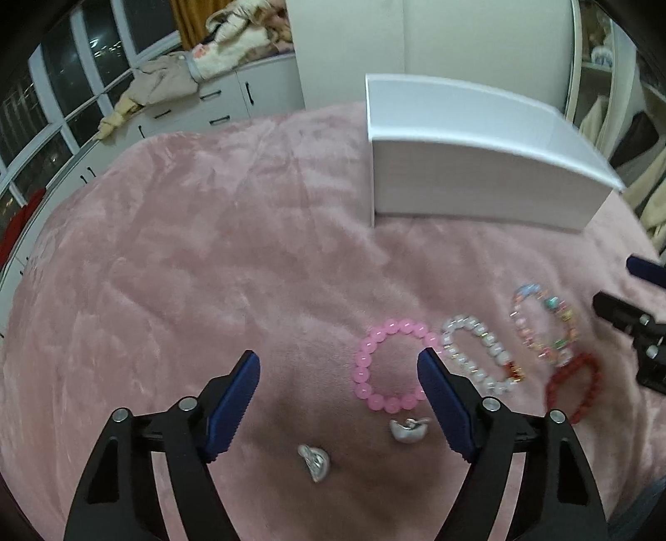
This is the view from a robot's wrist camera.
The distance from the camera to the point at <295, 467> is one hundred forty-four millimetres.
The range from the camera to the point at <416, 213> is two hundred thirty-six millimetres.
The image puts the point at <299, 430> at a depth of one hundred fifty-eight millimetres.
The camera is separated from the point at <255, 299> by two hundred ten millimetres.
For the point at <386, 107> versus the point at <252, 318>, closer to the camera is the point at <252, 318>.
The actual distance between the point at <255, 299> and the point at <295, 467> is close to one hundred thirty-eight millimetres.
